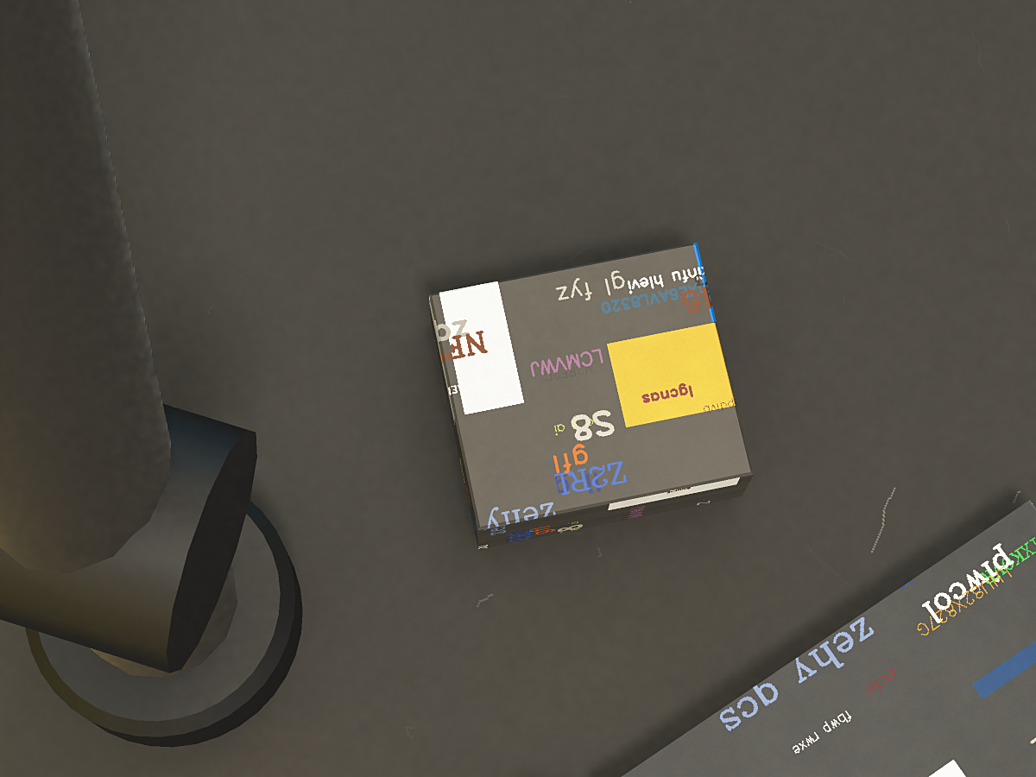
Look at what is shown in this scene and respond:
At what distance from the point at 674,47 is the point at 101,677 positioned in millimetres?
274

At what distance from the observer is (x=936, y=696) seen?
628 millimetres

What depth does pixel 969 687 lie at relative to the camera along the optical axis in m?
0.63

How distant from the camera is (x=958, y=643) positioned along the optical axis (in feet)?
2.08

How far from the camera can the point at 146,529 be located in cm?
47.1

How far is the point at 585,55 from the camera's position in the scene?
70.3cm

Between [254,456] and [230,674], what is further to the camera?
[230,674]

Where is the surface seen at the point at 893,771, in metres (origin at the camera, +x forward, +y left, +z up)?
(0.622, -0.109, -0.111)

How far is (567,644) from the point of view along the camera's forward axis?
0.65 m

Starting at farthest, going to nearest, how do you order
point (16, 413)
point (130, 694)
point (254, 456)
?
point (130, 694)
point (254, 456)
point (16, 413)

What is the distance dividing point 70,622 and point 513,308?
207 mm

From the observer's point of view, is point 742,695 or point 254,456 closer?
point 254,456

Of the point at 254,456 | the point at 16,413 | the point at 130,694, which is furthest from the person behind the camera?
the point at 130,694

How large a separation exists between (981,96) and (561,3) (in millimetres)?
140

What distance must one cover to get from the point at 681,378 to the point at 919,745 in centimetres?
12.7

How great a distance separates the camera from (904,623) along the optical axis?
634mm

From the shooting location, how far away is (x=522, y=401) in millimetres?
639

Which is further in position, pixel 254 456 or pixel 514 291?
pixel 514 291

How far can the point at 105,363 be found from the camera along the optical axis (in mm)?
396

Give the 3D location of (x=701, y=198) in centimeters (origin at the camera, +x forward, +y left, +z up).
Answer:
(69.0, -5.9, 6.1)

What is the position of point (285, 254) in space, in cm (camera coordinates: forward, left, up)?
(68.3, 7.4, 4.3)

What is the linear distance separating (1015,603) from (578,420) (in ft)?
0.46

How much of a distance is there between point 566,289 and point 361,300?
0.07 m
